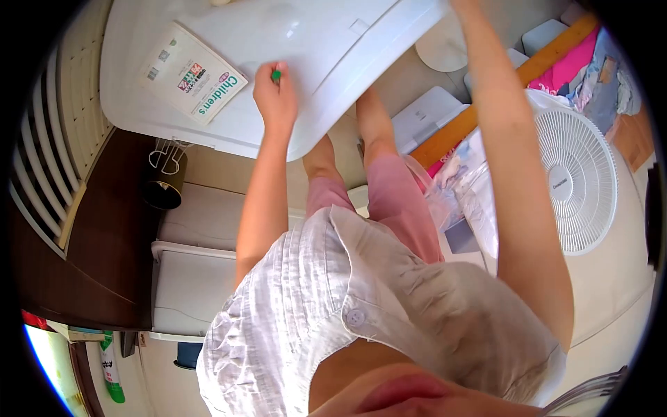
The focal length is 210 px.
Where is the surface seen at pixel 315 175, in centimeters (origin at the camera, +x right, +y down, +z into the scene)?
(-6.1, -12.5, 63.4)

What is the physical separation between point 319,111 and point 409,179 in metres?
0.28

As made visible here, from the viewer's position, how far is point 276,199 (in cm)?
32.2

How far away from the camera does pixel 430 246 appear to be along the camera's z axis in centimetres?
42.8

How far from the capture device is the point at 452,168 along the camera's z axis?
0.66 metres

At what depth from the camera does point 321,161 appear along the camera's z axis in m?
0.66

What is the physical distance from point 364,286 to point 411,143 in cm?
81.8

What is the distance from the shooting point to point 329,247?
0.17 meters

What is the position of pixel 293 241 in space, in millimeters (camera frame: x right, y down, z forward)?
(-37, 22, 184)

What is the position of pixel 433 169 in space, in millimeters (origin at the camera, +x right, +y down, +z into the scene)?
(351, -168, 696)

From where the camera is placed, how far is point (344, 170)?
1385mm

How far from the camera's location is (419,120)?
838mm

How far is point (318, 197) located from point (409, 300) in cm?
47.2

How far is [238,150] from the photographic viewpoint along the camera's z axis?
1.424ft

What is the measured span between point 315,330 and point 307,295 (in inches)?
1.02

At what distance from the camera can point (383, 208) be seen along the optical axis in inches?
20.46
